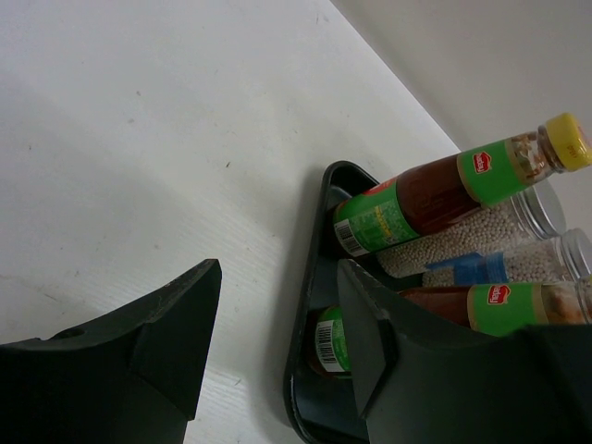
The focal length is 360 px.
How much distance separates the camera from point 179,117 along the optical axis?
10.48 inches

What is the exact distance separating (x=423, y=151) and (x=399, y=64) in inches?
5.89

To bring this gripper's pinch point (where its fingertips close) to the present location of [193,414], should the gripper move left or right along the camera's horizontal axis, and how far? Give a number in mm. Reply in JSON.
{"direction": "left", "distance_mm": 26}

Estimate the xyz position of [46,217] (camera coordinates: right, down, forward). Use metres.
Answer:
(-0.129, -0.005, 0.191)

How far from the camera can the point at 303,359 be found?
26.6cm

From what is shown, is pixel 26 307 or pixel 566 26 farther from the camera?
pixel 566 26

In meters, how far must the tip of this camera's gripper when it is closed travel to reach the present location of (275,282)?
0.126

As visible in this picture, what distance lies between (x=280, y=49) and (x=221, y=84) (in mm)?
108

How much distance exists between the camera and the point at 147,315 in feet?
0.285

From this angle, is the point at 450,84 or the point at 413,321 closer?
the point at 413,321

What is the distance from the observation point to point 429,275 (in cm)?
39.6

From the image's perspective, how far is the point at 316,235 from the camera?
0.288 m

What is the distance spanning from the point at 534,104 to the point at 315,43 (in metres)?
0.372

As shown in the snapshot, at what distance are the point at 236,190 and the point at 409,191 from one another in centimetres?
12.8

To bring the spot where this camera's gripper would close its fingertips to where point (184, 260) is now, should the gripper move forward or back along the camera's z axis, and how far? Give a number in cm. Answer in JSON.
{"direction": "forward", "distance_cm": 8.3}

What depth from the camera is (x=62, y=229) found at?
0.194m

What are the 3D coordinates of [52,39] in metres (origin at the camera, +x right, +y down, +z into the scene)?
(-0.149, -0.118, 0.224)

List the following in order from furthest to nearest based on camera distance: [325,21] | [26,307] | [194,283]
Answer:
1. [325,21]
2. [26,307]
3. [194,283]

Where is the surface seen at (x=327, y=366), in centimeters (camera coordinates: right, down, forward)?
(2.7, 9.8, 25.3)

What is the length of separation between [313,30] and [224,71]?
178 millimetres

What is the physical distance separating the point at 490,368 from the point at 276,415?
226 mm

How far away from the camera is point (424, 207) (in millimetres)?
252

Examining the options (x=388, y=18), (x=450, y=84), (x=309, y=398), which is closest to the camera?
(x=309, y=398)

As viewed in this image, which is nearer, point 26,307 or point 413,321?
point 413,321

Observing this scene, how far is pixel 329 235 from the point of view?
314 millimetres

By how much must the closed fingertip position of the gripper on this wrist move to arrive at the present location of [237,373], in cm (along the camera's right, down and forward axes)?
(-2.9, 7.7, 8.1)

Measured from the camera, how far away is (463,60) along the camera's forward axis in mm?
532
